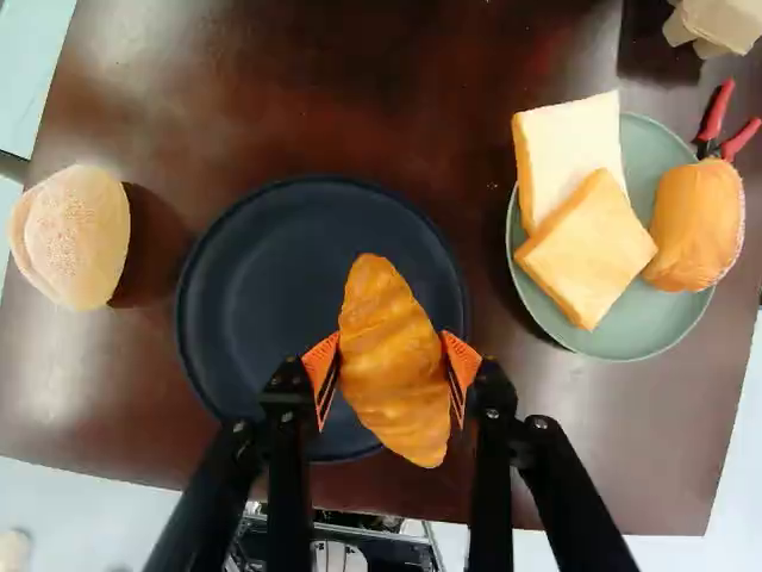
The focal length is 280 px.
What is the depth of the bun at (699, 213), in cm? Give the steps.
Real size: about 13.2 cm
Edges: (686, 291), (710, 156)
Size in the image = sqrt((710 - 686)^2 + (291 - 156)^2) = 137 px
Depth = focal length * real size / size in the image = 280 * 13.2 / 137 = 27.0 cm
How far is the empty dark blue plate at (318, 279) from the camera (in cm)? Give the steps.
Real size: about 24.7 cm
Edges: (176, 337), (437, 231)
Size in the image = sqrt((437 - 176)^2 + (337 - 231)^2) = 282 px
Depth = focal length * real size / size in the image = 280 * 24.7 / 282 = 24.5 cm
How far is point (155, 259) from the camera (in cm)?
24.9
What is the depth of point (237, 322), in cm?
25.4
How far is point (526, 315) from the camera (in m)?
0.30
